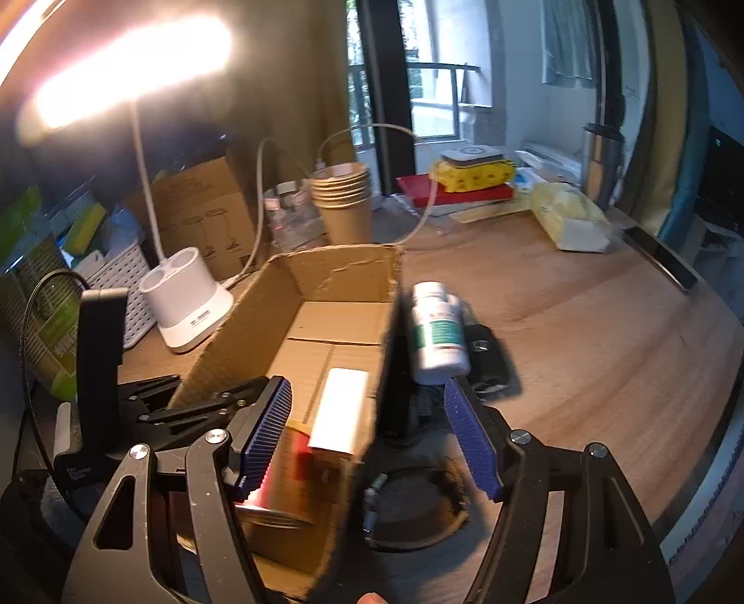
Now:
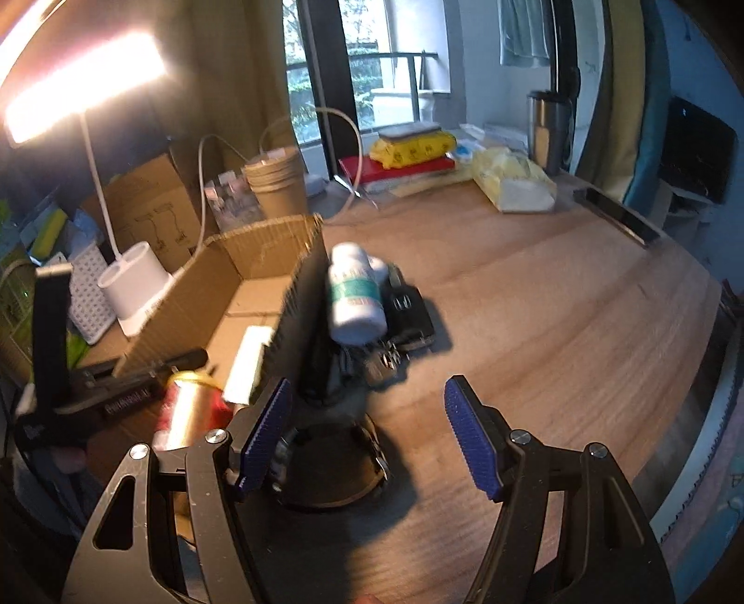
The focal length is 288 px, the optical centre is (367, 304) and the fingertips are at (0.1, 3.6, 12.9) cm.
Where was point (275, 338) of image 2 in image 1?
[373, 385]
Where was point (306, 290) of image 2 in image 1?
[390, 327]
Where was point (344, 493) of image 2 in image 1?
[425, 533]
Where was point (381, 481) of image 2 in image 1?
[464, 523]
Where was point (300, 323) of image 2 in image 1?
[385, 362]
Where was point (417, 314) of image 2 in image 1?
[493, 358]
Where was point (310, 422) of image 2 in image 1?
[391, 464]
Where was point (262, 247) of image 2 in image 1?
[331, 270]
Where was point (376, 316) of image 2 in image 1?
[462, 362]
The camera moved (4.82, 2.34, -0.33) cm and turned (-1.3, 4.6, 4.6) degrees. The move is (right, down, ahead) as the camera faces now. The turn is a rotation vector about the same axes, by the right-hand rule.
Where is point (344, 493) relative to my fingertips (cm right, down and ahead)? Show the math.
Same point in image 1: (425, 533)
Lens distortion: too large to triangulate
Depth by eye ~ 14.8 cm
Right of the camera ~ -1.4 cm
Down from the camera ~ 11.6 cm
From the fingertips = (right, down, depth) - fingertips = (-1.4, 11.6, 14.8) - (0.1, 3.6, 12.9) = (-1.5, 8.0, 1.9) cm
Would closing now pinch that exact spot? no
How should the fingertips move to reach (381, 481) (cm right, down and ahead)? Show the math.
Same point in image 1: (464, 523)
Lens distortion: too large to triangulate
Depth by eye ~ 13.4 cm
Right of the camera ~ 0.8 cm
Down from the camera ~ 9.6 cm
From the fingertips = (right, down, depth) - fingertips = (0.8, 9.6, 13.4) - (0.1, 3.6, 12.9) = (0.7, 6.0, 0.5) cm
Would closing now pinch that exact spot? no
